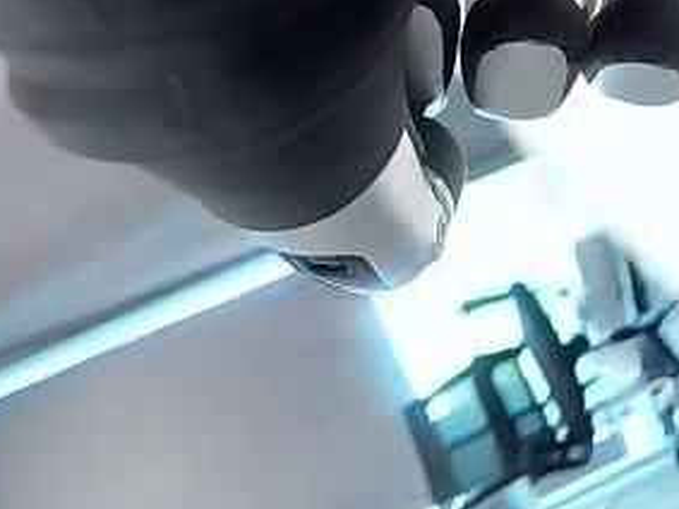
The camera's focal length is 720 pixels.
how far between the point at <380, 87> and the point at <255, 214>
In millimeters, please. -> 19 millimeters
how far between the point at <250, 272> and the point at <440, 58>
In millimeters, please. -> 1295 millimeters
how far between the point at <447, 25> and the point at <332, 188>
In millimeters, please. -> 39 millimeters
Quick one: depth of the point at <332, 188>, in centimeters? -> 8.0 centimeters
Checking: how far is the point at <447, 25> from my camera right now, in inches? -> 4.1 inches
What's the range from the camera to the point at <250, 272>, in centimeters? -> 138.3 centimeters
